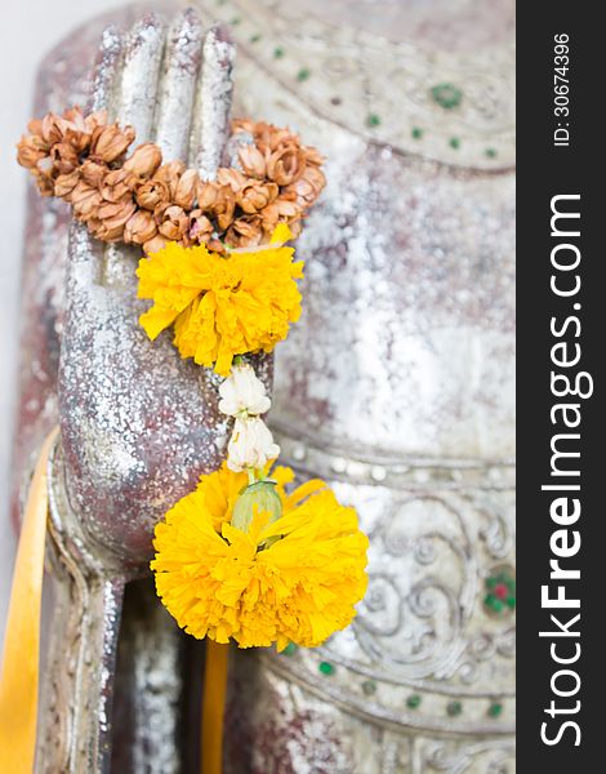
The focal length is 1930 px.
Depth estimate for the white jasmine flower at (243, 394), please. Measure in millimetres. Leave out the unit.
566
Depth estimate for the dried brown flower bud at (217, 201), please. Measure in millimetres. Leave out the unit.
569
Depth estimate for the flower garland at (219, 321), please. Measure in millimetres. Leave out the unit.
551
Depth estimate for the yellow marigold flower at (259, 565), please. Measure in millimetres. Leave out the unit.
529
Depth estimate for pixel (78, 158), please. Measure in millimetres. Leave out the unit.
575
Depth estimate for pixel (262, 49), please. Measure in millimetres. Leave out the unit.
710
